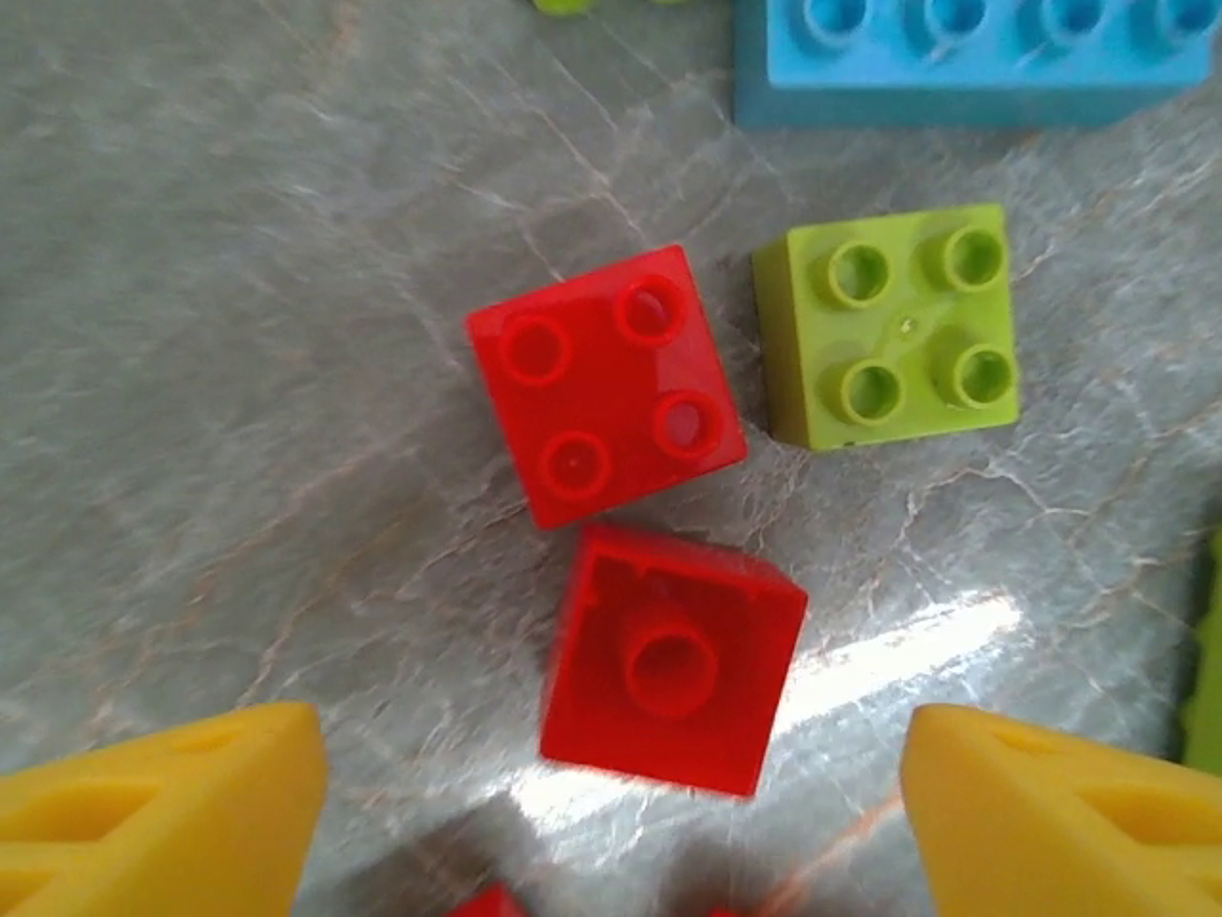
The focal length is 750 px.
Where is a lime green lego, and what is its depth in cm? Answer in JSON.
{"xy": [884, 310], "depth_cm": 10.5}
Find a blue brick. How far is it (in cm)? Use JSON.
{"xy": [816, 62], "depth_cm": 10.1}
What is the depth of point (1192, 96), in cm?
12.4
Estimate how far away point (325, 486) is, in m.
0.121
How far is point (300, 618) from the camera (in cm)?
12.3
